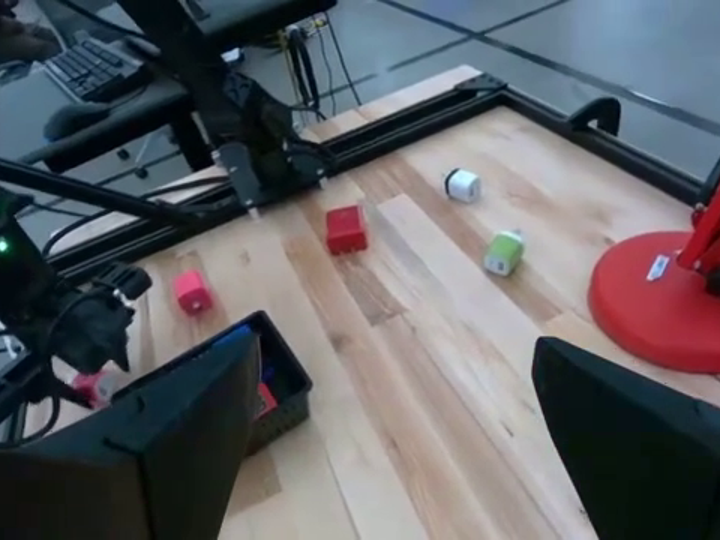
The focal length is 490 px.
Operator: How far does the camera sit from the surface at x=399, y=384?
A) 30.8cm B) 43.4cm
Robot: B) 43.4cm
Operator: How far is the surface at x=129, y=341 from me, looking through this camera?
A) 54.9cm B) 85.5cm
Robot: A) 54.9cm
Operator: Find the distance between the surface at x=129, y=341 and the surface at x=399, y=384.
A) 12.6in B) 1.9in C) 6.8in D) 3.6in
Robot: A) 12.6in
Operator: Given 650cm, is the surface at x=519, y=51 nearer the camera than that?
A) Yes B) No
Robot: A) Yes
